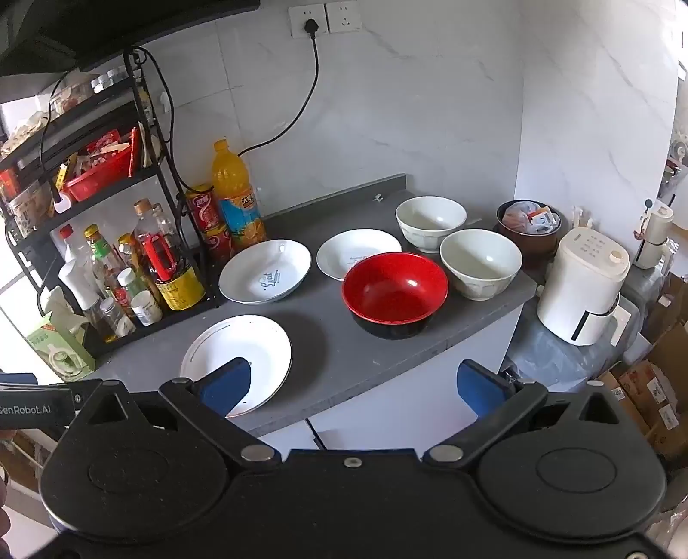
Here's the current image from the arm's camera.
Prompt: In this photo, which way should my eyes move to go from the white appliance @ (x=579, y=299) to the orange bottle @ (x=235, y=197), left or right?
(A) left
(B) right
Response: A

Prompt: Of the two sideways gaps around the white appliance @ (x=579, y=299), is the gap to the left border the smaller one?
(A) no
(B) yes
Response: A

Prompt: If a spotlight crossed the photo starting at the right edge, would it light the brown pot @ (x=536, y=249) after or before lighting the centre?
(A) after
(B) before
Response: B

